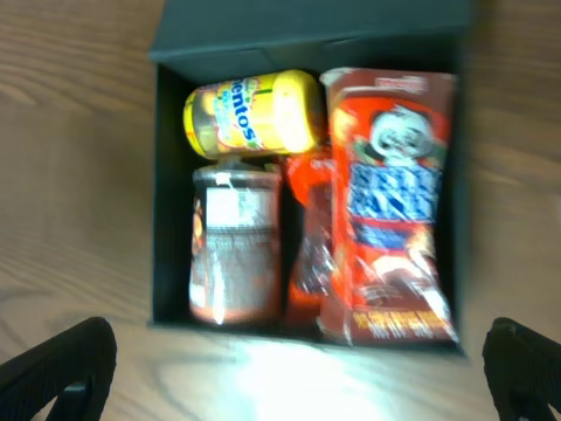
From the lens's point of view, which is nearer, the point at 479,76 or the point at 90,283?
the point at 479,76

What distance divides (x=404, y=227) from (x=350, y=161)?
1.79 inches

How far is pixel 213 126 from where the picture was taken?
0.878ft

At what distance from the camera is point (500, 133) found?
263 millimetres

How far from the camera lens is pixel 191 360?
1.102 ft

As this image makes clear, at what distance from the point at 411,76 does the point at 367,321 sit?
132 mm

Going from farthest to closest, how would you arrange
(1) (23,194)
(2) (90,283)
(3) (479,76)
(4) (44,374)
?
(1) (23,194) > (2) (90,283) > (3) (479,76) > (4) (44,374)

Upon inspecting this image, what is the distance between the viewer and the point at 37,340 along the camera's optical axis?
388 mm

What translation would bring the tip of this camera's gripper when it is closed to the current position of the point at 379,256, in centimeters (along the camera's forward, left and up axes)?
(9.9, -4.7, 1.1)

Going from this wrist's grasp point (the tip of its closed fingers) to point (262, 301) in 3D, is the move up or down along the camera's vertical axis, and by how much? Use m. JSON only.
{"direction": "down", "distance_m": 0.027}

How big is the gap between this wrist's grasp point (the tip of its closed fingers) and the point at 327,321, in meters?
0.127

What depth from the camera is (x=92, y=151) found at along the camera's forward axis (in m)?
0.371

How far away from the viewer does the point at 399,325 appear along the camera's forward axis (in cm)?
19.7

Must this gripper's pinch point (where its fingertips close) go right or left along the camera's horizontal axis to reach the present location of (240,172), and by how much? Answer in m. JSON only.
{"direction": "left", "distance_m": 0.031}

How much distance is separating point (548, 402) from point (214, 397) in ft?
0.991

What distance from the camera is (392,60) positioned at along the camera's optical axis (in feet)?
0.757

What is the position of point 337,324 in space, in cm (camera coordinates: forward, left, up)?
(21.0, -3.2, -6.3)

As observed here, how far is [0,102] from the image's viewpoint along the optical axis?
0.408 meters

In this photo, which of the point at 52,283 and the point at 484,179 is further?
the point at 52,283

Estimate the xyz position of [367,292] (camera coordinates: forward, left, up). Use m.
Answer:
(0.196, -0.045, -0.043)

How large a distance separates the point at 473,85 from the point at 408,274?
0.165m

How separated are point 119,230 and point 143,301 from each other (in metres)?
0.069

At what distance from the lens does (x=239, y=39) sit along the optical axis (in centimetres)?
23.9

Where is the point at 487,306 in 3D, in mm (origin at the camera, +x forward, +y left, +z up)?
(265, -149, -69)

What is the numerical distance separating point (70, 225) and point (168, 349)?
15.6 cm

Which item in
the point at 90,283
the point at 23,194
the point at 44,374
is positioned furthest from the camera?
the point at 23,194

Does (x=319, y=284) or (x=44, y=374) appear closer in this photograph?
(x=44, y=374)
